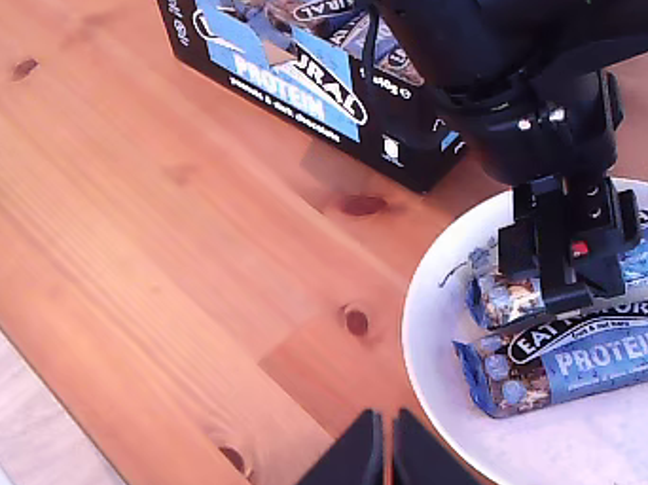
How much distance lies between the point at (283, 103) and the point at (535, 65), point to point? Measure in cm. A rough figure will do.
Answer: 27 cm
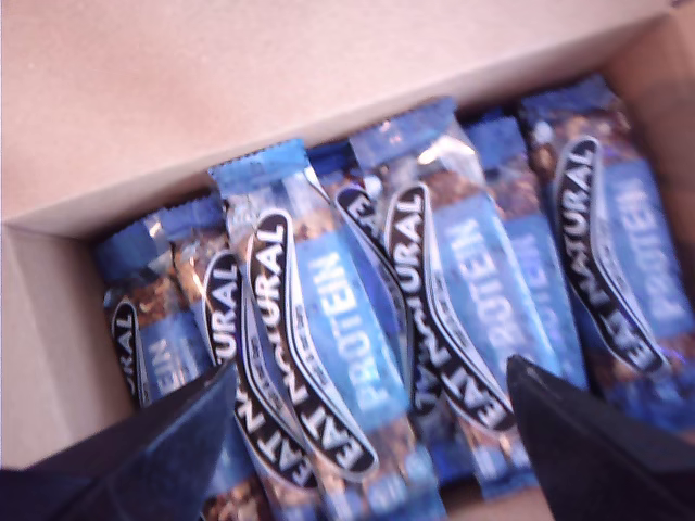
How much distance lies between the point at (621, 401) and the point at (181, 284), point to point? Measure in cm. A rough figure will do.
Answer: 17 cm
